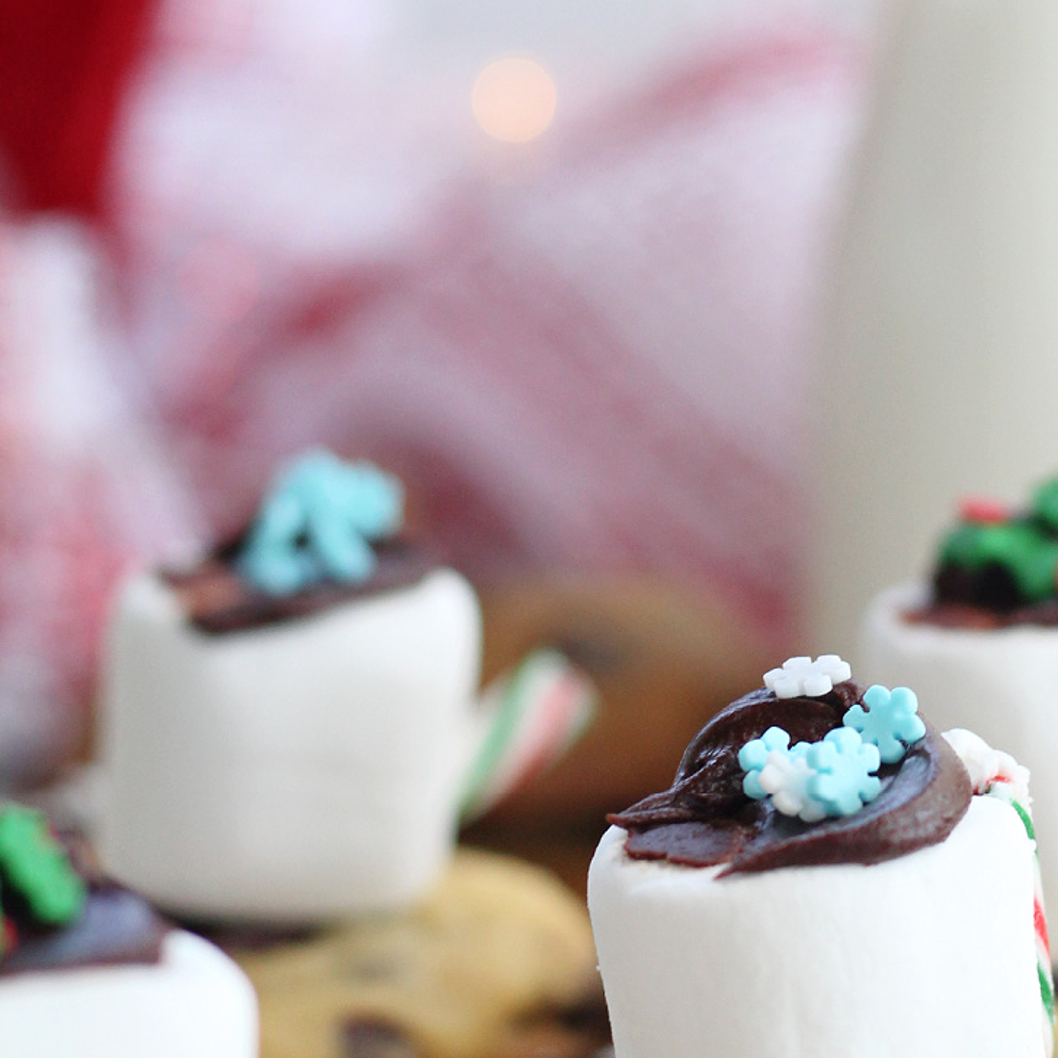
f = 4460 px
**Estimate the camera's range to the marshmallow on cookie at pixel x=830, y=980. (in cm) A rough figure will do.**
30cm.

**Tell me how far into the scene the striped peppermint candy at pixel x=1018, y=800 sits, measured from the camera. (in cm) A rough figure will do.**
32cm.

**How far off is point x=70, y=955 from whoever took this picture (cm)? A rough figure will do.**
28cm.

